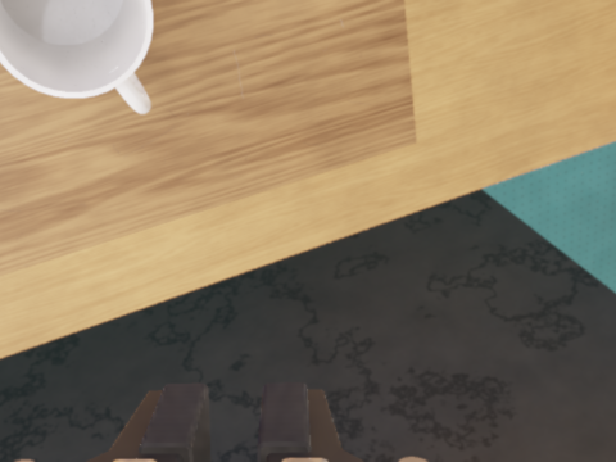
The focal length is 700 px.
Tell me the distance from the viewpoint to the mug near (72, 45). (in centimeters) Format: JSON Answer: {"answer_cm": 46}
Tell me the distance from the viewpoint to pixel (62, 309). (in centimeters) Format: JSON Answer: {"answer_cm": 56}
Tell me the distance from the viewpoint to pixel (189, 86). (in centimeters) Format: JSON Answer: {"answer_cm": 51}
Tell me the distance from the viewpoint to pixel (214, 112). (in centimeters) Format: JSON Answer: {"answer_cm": 53}
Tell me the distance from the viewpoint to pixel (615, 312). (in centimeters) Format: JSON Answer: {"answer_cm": 86}
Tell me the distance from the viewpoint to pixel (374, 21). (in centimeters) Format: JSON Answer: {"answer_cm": 54}
